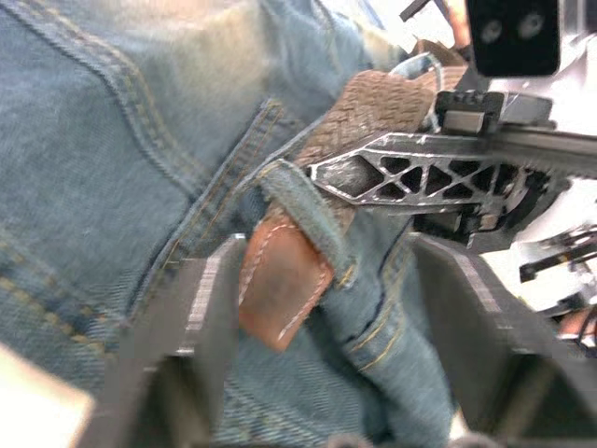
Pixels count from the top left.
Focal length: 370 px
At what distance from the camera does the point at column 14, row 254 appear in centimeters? 9.1 cm.
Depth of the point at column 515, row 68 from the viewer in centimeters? 14.6 cm.
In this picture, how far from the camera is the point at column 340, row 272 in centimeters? 12.2 cm.
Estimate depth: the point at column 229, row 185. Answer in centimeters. 14.8 cm.
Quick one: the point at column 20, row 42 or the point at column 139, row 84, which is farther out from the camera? The point at column 139, row 84.
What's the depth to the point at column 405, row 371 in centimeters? 14.1 cm.
